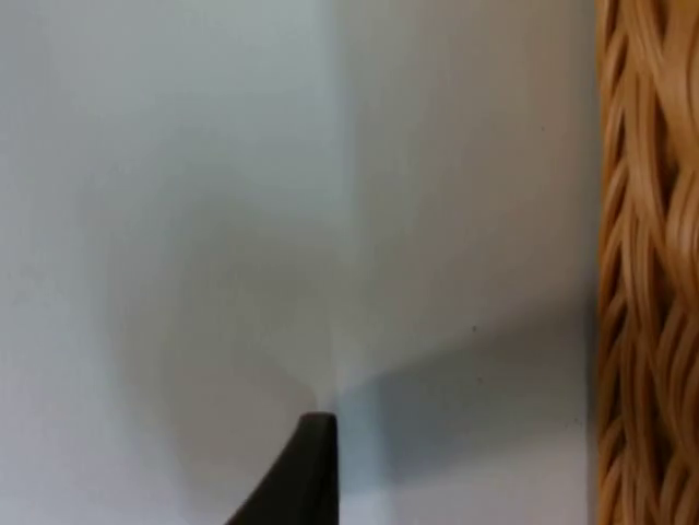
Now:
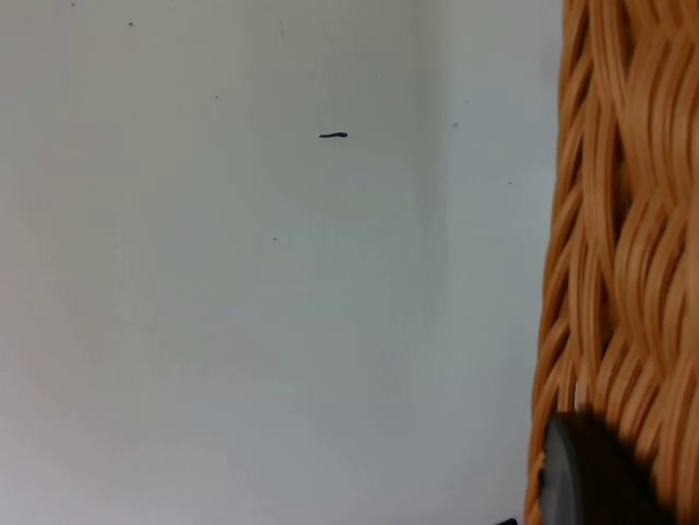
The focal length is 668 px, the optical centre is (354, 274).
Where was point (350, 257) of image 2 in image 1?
out of view
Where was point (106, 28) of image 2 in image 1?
out of view
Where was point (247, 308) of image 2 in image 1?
out of view
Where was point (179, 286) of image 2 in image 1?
out of view
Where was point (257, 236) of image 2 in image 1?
out of view
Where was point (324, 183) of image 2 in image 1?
out of view
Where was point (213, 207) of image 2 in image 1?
out of view
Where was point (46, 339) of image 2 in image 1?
out of view
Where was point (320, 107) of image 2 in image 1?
out of view
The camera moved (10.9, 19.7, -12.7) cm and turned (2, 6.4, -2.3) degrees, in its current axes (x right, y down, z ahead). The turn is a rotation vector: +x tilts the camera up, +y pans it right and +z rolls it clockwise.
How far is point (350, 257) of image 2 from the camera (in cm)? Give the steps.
Match in image 1: out of view, so can't triangulate
Depth ≈ 33.6 cm
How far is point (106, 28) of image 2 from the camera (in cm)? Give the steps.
Match in image 1: out of view, so can't triangulate
Depth ≈ 27.5 cm
